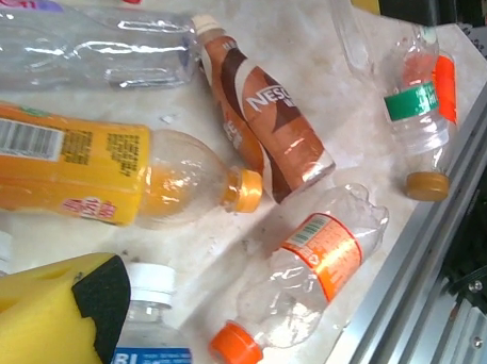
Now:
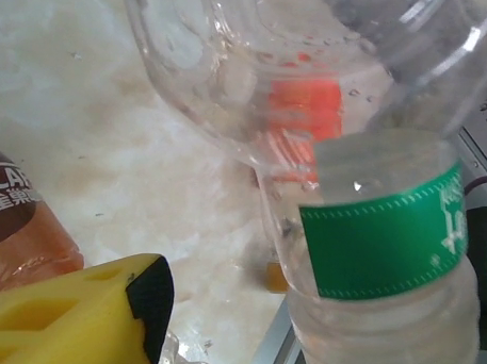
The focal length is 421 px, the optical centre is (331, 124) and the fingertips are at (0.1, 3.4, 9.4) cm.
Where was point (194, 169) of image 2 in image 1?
[357, 114]
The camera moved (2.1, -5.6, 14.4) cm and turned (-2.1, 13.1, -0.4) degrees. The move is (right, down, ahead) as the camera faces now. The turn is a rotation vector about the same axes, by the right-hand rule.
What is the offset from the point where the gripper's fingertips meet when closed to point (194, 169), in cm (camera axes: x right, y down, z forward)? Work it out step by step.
Match in image 1: (357, 114)
Lens distortion: small
Corrected for the turn = (357, 114) rotated by (2.1, -13.1, 0.4) degrees = (260, 98)
Disparity in y = 98 - 169 = -71 px
Pixels from centre = 98 - 124 = -26 px
Depth = (focal length * move down - pixels from centre * move ahead) / disparity = (421 * (-5.6) - (-26) * 14.4) / (-71) = (-2357.6 - (-374.4)) / (-71) = -1983.2 / (-71) = 27.9 cm
Right of the camera = (x - centre x) * depth / focal length = (194 - 331) * 27.9 / 421 = -9.1 cm
Down from the camera = (y - centre y) * depth / focal length = (169 - 124) * 27.9 / 421 = 3.0 cm
Offset = (right, down, depth) - fingertips = (-9.1, 3.0, 27.9) - (0.1, 3.4, 9.4) = (-9.2, -0.4, 18.5) cm
Is that point where the fingertips would close? no
